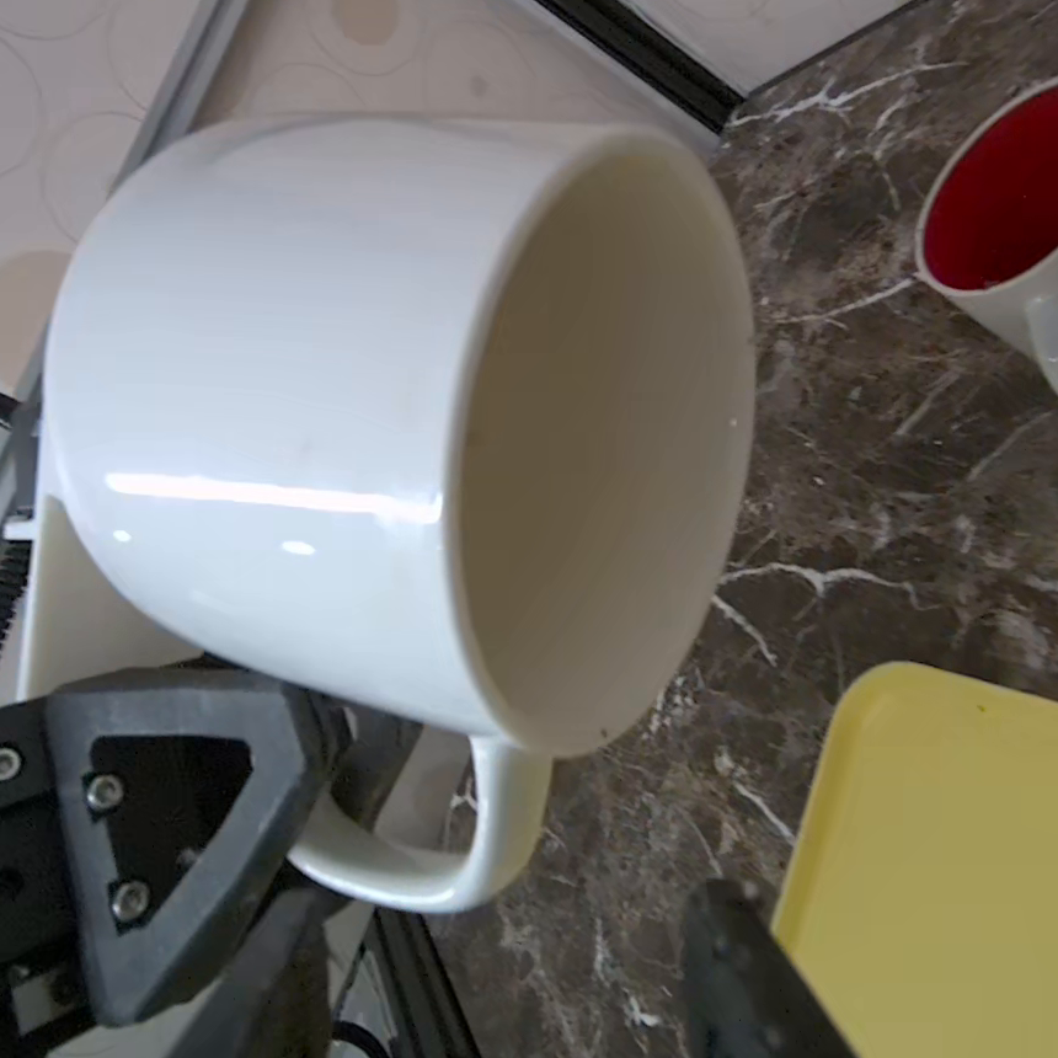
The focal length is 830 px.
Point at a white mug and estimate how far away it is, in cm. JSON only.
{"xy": [399, 361], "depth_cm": 9.3}
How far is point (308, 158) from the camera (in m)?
0.115
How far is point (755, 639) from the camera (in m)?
0.452
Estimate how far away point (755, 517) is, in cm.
49.3
